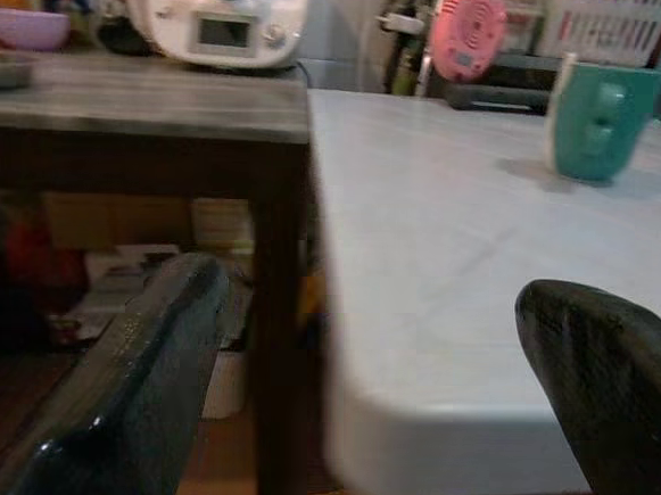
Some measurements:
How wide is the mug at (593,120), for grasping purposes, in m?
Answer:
0.077
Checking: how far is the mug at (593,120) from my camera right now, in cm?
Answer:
36.6
